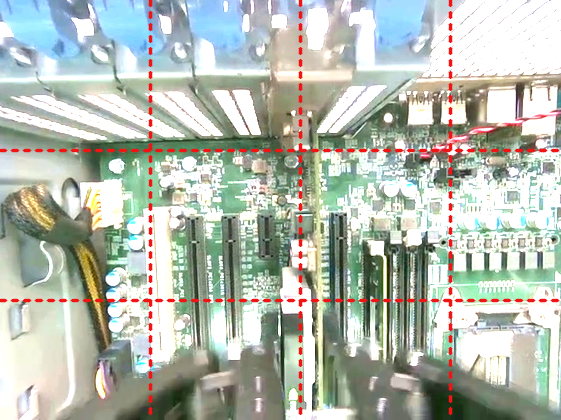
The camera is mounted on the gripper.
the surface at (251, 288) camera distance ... 20.2 cm.
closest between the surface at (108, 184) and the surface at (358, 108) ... The surface at (358, 108).
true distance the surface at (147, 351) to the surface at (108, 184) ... 9.8 cm.
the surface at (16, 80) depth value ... 9.0 cm.
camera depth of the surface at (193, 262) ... 19.8 cm.
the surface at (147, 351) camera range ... 19.8 cm.
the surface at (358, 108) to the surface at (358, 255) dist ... 9.7 cm.
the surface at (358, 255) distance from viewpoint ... 20.1 cm.
